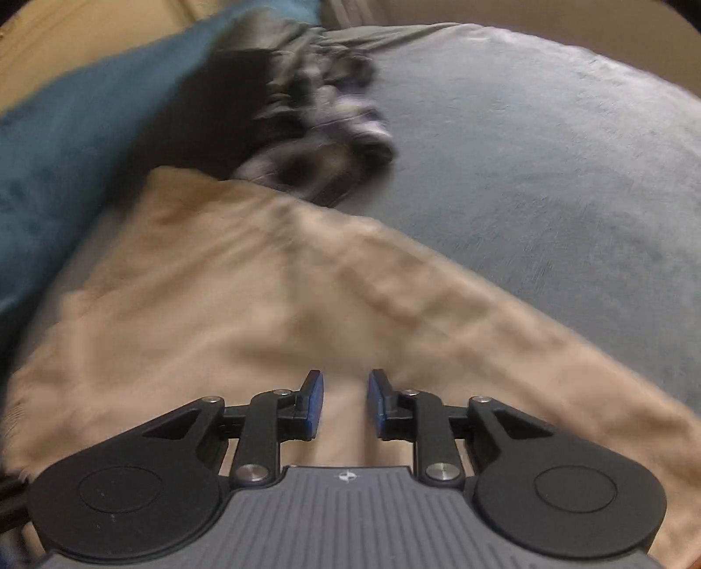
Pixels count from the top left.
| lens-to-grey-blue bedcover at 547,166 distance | 209 mm |
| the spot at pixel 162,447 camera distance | 62 mm |
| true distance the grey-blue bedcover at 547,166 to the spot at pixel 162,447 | 285 mm |
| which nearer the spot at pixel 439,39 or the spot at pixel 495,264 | the spot at pixel 495,264 |
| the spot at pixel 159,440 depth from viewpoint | 64 mm |
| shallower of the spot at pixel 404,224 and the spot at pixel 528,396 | the spot at pixel 528,396 |
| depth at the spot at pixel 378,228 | 219 mm |
